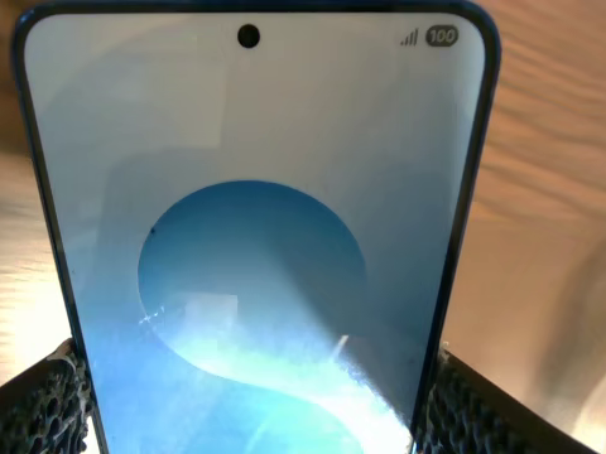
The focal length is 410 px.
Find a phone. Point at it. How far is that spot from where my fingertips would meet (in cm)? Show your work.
Where the fingertips would meet: at (256, 372), depth ≈ 9.5 cm
Phone: at (255, 131), depth ≈ 6.7 cm
Forward = object depth − fingertip depth = 6.7 − 9.5 = -2.8 cm
Right of the fingertips ≈ 0.0 cm
Down from the fingertips ≈ -4.9 cm
Straight-line distance = √(forward² + right² + down²) = √((-2.8)² + 0.0² + (-4.9)²) = 5.6 cm
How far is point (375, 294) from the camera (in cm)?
7.9
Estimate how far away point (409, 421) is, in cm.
9.1
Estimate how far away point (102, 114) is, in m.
0.067
